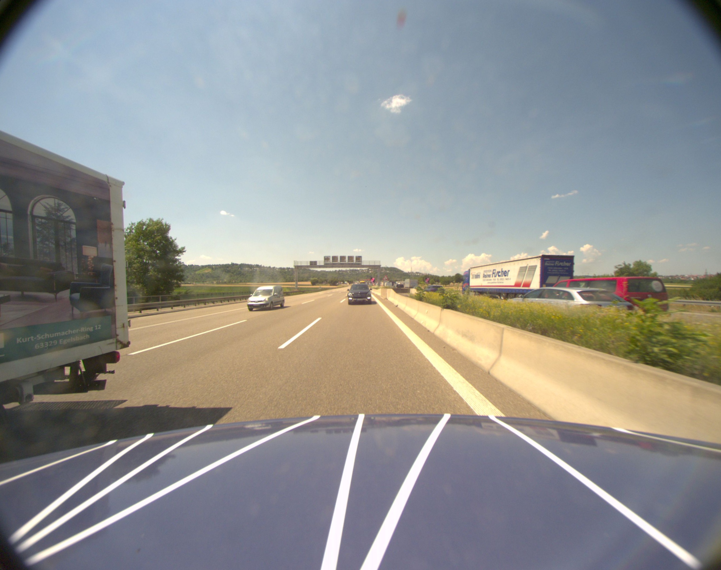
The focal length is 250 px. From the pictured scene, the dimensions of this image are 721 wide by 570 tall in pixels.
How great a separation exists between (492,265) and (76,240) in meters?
30.8

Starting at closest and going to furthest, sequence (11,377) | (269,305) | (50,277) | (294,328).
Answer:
(11,377), (50,277), (294,328), (269,305)

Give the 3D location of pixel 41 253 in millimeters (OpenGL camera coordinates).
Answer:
(-3224, 348, -2545)

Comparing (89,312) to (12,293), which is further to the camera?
(89,312)

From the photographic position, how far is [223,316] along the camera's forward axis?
15.6 metres

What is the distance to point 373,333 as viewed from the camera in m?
8.78

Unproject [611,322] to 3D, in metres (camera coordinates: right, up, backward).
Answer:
(3.95, -0.55, -4.01)

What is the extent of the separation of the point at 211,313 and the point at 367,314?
11.2 meters

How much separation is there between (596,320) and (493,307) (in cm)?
329

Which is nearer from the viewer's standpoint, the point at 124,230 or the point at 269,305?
the point at 124,230

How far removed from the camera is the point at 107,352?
125 inches

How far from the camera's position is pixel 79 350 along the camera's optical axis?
2858 millimetres

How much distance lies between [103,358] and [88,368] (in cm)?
18

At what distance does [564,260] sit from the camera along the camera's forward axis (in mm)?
19067

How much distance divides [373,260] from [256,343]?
178ft

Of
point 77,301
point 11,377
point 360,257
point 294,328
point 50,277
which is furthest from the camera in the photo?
point 360,257

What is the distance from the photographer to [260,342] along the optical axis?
25.7ft

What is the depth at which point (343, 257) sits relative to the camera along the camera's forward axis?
6230 centimetres

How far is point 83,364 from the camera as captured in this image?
2879mm

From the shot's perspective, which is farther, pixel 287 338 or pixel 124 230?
pixel 287 338

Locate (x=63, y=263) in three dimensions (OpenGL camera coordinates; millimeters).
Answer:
(-3210, 256, -2723)

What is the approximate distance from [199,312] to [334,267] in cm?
4427

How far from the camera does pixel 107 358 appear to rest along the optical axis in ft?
10.4
